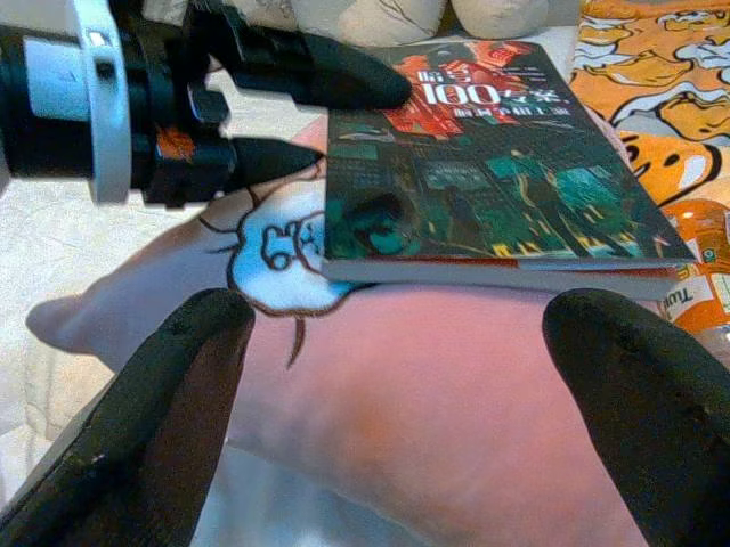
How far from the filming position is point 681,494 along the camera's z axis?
2.60 inches

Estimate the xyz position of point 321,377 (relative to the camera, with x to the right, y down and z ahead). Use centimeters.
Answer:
(-1.5, 3.7, 16.5)

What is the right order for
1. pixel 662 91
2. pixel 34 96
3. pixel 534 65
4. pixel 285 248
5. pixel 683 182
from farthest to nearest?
1. pixel 662 91
2. pixel 683 182
3. pixel 534 65
4. pixel 285 248
5. pixel 34 96

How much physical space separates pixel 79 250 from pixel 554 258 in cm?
46.1

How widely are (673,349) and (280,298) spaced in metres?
0.136

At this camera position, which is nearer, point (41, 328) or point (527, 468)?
point (527, 468)

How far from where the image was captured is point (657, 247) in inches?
7.16

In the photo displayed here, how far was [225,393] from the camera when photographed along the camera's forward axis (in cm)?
8.6

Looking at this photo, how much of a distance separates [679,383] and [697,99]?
0.658m

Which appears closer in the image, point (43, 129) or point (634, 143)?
point (43, 129)

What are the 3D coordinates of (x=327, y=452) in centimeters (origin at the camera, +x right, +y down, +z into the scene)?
(-1.2, 6.4, 16.5)

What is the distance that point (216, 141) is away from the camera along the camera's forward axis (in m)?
0.188

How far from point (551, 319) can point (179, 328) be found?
75mm

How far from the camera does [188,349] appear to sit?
0.240 feet

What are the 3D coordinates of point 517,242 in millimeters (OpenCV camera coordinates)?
(60, -12, 181)

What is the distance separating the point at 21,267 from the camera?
1.488 feet

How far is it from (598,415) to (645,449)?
0.52 inches

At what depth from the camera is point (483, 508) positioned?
155 mm

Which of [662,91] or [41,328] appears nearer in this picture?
[41,328]

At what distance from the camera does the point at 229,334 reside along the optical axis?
8.8 centimetres

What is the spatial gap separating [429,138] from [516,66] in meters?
0.100

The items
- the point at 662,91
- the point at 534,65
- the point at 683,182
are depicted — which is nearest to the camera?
the point at 534,65

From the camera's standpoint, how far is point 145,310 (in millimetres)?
189
